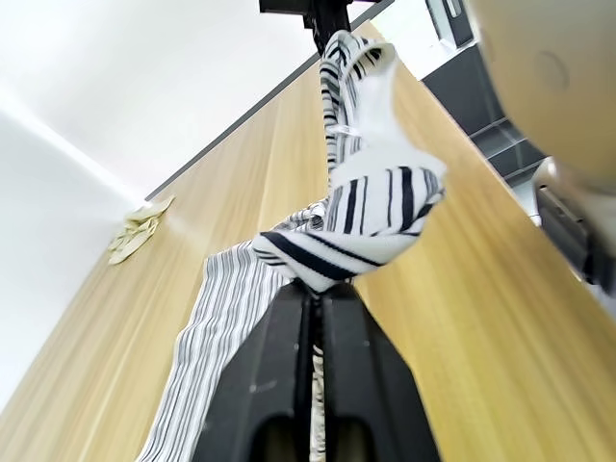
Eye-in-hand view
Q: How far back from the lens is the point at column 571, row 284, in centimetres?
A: 17.9 centimetres.
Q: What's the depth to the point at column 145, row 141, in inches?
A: 36.4 inches.
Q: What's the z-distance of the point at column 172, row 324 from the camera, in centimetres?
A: 42.2 centimetres.
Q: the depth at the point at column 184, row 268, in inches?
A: 20.2 inches.
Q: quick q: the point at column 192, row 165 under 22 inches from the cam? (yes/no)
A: No.
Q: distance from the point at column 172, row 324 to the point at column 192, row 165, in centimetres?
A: 73.2 centimetres.
